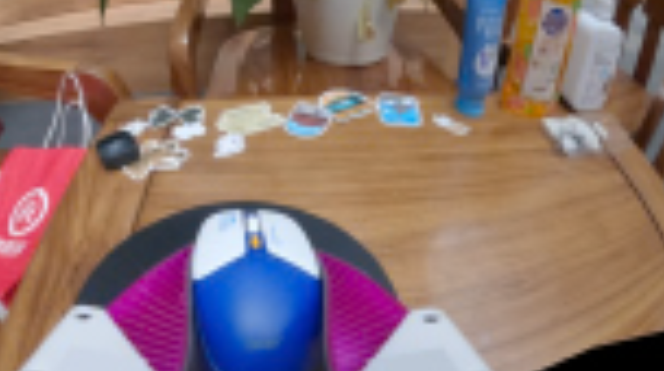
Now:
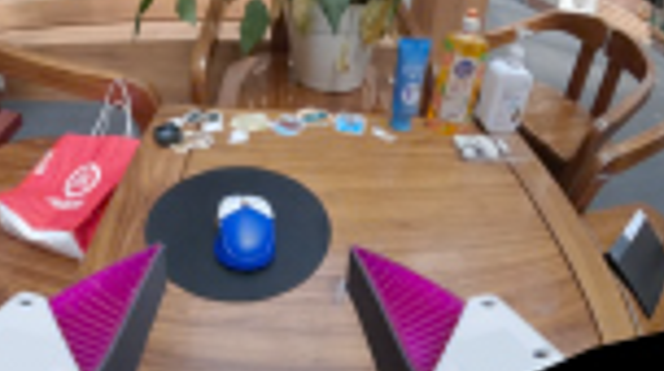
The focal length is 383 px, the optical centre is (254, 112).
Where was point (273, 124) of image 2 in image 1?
[283, 119]
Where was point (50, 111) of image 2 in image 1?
[32, 112]
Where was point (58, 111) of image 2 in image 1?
[41, 112]
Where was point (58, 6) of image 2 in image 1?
out of view
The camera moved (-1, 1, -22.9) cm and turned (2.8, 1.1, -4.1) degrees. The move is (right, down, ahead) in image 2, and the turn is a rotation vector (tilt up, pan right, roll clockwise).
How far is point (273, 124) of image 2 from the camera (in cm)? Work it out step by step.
Match in image 1: (283, 119)
Lens distortion: small
Corrected for the turn = (283, 119) rotated by (-2.8, -1.1, 4.1) degrees = (274, 140)
Parallax in y = 140 - 124 = 16 px
Pixels from centre = 140 - 112 = 28 px
Depth = (focal length * move down - pixels from centre * move ahead) / parallax = (383 * 1 - 28 * (-22.9)) / 16 = (383 - (-641.2)) / 16 = 1024.2 / 16 = 64.0 cm
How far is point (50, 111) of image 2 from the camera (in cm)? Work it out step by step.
Match in image 1: (32, 112)
Lens distortion: too large to triangulate
Depth by eye: about 177.4 cm
